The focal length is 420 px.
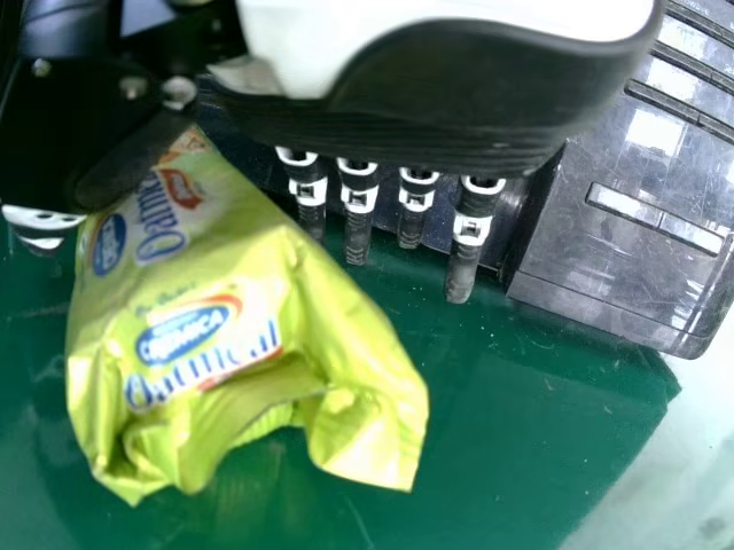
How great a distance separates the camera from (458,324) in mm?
167

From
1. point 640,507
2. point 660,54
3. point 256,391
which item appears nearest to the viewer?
point 256,391

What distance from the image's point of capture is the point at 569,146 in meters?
0.15

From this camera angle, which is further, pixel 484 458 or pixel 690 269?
pixel 690 269

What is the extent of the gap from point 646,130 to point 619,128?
0.46 inches

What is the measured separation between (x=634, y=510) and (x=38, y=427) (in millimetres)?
163

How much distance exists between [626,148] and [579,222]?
3.7cm

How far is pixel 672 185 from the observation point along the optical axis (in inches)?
5.77

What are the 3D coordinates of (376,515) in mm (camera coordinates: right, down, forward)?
(-2, 61, 83)

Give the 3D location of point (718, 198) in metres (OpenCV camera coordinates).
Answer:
(0.143, -0.021, 0.142)

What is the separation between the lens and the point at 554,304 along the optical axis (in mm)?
176

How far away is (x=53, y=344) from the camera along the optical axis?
0.09 m

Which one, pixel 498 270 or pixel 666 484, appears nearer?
pixel 666 484

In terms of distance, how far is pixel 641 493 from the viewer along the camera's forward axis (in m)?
0.10

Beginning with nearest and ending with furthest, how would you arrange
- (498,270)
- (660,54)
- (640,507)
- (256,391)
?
1. (256,391)
2. (640,507)
3. (660,54)
4. (498,270)

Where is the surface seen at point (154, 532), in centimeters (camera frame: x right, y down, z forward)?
(-4.5, 5.6, 6.2)

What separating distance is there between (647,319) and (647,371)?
25mm

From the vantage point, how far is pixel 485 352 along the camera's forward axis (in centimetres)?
15.5

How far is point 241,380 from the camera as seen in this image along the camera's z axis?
0.07 metres

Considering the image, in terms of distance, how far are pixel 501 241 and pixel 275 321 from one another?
0.14 metres

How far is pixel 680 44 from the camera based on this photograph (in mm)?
127

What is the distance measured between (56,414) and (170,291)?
6.0 cm

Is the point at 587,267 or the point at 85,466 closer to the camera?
the point at 85,466
